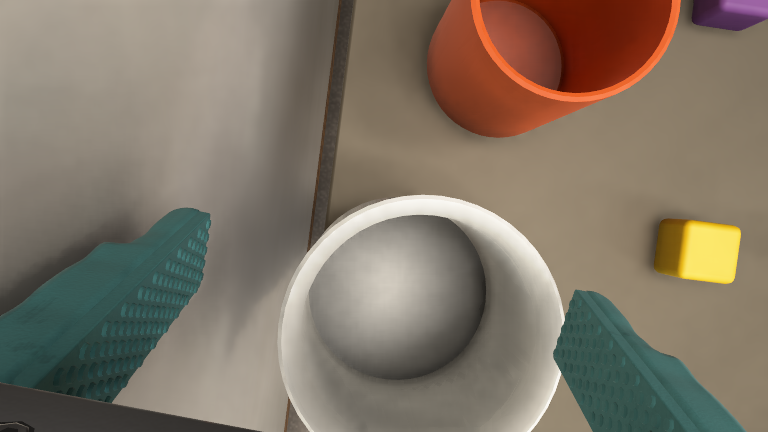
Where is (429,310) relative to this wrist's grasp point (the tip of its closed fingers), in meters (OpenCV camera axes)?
(0.023, 0.028, 0.136)

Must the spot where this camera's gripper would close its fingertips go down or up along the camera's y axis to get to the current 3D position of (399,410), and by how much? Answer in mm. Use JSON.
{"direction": "down", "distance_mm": 64}

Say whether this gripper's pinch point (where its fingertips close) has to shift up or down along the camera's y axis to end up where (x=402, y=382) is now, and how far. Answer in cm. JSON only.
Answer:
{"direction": "down", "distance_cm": 6.5}

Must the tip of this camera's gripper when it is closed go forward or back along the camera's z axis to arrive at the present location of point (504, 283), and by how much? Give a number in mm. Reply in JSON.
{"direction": "forward", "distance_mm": 86}

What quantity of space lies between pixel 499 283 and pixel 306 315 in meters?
0.091

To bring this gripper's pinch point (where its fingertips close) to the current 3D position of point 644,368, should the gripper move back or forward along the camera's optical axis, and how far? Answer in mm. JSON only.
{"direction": "back", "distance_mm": 45}

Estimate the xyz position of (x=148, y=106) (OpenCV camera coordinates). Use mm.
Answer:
(-69, -32, 177)

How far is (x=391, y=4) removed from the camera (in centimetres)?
32.0

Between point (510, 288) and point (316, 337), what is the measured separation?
0.100 m

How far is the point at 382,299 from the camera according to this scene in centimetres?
31.9

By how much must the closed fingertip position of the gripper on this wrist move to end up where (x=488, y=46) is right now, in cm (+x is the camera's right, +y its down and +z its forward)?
(3.5, -8.0, 2.2)

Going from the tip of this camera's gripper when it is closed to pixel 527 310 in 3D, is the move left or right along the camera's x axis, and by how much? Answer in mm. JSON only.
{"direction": "right", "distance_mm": 54}

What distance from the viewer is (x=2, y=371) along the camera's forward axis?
0.288 ft

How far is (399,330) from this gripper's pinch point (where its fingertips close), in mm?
141

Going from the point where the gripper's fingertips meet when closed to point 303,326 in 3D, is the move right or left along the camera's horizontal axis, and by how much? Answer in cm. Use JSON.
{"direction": "left", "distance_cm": 3.3}

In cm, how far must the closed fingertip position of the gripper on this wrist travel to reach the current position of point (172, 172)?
8.6

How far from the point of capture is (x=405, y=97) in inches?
12.65

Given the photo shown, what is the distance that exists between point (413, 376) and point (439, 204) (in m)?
0.144

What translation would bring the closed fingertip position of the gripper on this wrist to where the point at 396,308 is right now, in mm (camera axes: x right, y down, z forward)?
(5, 27, 135)

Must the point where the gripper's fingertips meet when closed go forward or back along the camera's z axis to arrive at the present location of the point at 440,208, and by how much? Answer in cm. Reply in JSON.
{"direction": "forward", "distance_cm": 2.7}
